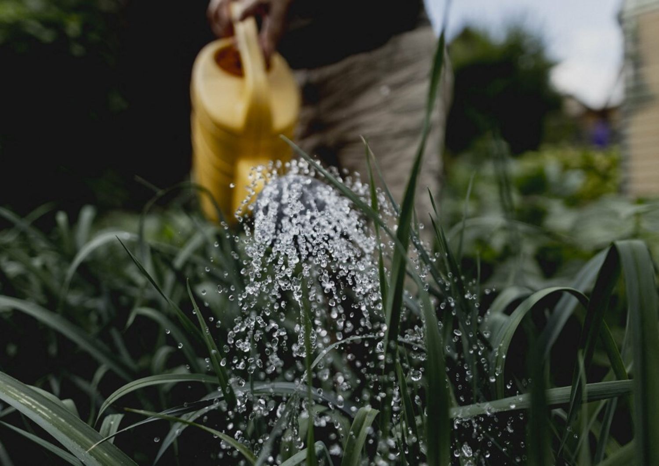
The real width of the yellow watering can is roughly 0.18 metres.
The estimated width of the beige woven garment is 0.36 metres.
